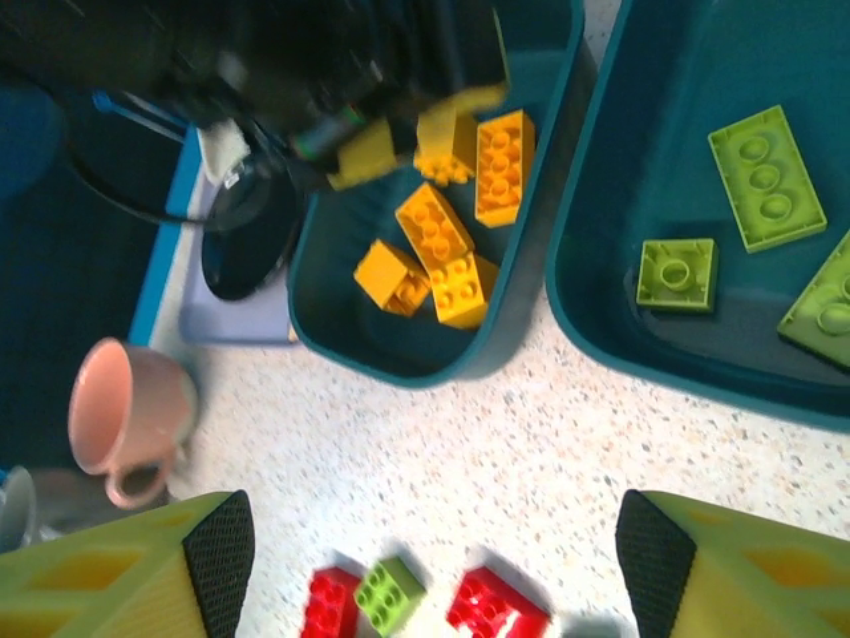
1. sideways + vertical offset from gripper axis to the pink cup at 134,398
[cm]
left by 24.9 cm and down by 17.6 cm
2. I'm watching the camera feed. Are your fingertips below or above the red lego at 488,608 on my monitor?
above
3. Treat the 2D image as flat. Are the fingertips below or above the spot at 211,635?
above
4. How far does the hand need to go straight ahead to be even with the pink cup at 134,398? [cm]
29.3 cm
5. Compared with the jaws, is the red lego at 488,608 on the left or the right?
right
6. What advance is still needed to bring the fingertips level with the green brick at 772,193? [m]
0.175 m
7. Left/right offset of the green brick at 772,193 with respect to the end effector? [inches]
right by 6.2 in
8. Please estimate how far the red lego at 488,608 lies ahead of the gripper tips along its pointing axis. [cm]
11.3 cm
